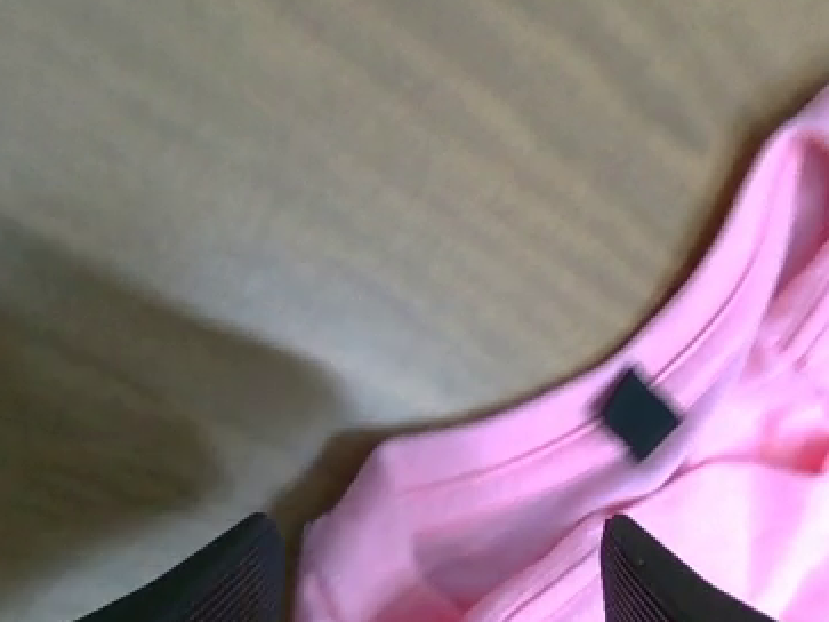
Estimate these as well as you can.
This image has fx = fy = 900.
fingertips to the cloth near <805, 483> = 5.6 in
